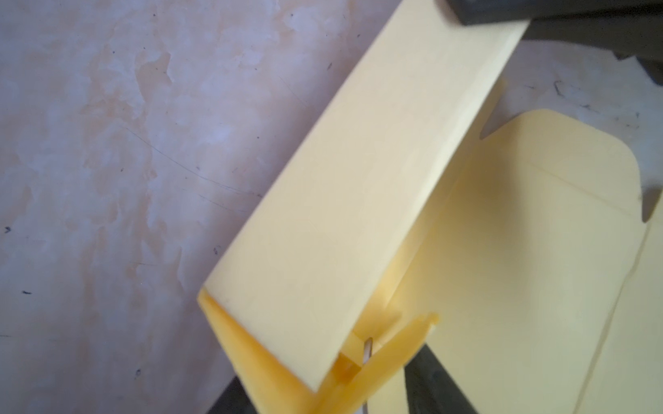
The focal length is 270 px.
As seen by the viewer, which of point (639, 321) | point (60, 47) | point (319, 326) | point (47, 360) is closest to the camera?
point (319, 326)

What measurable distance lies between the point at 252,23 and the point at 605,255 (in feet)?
0.954

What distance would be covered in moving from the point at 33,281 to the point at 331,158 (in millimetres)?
233

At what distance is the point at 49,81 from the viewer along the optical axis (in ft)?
0.755

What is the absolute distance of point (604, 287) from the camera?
0.152 m

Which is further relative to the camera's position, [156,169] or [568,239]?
[156,169]

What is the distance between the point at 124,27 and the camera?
23.7 cm

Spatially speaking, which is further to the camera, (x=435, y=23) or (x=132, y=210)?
(x=132, y=210)

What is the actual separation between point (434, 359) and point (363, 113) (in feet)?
0.239

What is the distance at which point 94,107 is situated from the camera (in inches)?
8.61

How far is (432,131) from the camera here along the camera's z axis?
7.6 centimetres

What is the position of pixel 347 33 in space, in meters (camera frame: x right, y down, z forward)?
(0.013, -0.128, 0.213)

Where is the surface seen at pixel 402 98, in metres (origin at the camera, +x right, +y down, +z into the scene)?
(0.021, -0.030, 0.080)

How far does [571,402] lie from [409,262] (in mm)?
105

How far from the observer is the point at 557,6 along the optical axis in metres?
0.073

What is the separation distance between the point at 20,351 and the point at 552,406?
0.311 m

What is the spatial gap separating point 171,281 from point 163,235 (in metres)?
0.030

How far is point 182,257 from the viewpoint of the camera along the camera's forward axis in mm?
183

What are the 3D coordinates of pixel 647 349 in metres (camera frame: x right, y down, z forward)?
(0.171, 0.072, 0.144)

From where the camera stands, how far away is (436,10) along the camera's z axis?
0.085 metres

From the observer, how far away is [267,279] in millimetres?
73

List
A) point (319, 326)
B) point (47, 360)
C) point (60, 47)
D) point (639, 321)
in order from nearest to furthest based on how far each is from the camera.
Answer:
1. point (319, 326)
2. point (639, 321)
3. point (47, 360)
4. point (60, 47)
